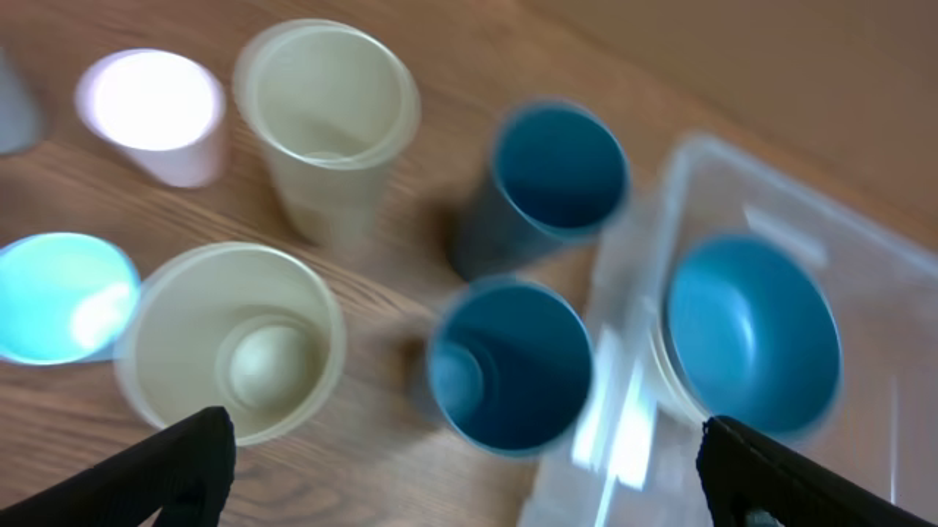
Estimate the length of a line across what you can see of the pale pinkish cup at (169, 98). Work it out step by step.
Physical size ~ 8.1 cm
Edge pixels: (128, 156), (196, 63)
Size in the image = sqrt((196 - 128)**2 + (156 - 63)**2) = 115 px
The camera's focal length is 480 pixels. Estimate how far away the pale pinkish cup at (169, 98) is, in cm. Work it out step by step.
Distance from the camera = focal length * physical size / size in the image = 480 * 8.1 / 115 = 33.8 cm
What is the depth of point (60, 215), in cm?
35.5
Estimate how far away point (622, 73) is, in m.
0.549
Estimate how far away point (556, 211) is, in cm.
37.8
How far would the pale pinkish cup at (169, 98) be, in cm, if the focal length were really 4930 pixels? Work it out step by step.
Distance from the camera = focal length * physical size / size in the image = 4930 * 8.1 / 115 = 347.2 cm
